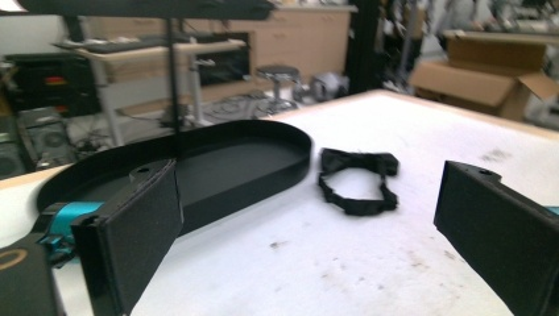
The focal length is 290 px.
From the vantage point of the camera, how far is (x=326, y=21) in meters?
3.188

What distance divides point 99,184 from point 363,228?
0.287 m

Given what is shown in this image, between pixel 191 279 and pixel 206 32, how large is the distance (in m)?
1.808

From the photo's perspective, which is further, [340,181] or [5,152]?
[5,152]

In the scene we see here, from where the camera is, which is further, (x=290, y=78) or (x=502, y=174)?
(x=290, y=78)

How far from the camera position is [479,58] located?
66.86 inches

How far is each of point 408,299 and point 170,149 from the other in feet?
1.013

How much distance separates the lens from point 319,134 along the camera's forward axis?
454mm

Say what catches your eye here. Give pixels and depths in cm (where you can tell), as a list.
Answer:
- tray [199, 163]: 36.9 cm
- bow tie [356, 179]

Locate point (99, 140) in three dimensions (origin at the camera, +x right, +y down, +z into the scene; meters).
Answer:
(-1.155, -0.114, 1.823)

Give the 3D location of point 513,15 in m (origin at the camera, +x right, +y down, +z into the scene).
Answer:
(2.286, -1.399, 2.782)

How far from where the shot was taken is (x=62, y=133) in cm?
136.8

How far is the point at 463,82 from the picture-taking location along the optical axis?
1508mm

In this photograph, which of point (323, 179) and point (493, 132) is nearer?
point (323, 179)

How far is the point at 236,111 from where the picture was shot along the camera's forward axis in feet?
8.174

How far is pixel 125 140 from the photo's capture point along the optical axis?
6.444 feet

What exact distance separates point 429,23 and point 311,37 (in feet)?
5.137

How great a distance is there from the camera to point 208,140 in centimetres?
40.5
